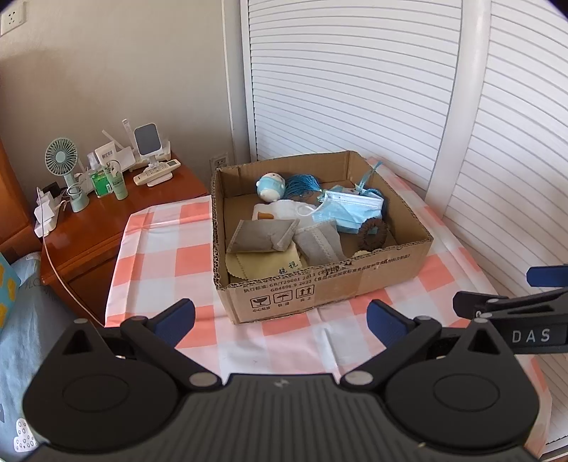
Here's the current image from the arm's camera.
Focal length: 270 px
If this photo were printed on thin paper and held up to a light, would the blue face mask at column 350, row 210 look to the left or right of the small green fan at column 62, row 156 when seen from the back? left
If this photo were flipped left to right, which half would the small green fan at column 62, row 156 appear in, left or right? right
